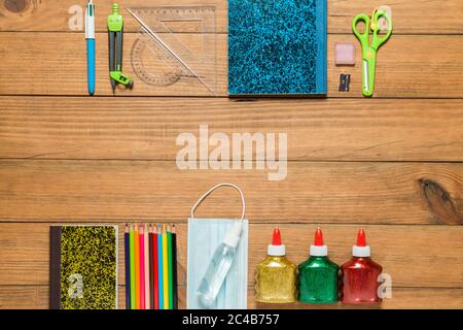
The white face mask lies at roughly 1.6 m from the camera.
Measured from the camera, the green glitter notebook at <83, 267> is 1.6 m away.
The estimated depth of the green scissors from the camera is 1.6 m.
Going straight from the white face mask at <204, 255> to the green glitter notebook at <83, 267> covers 0.2 m.
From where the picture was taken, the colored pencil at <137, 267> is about 1.6 m away.
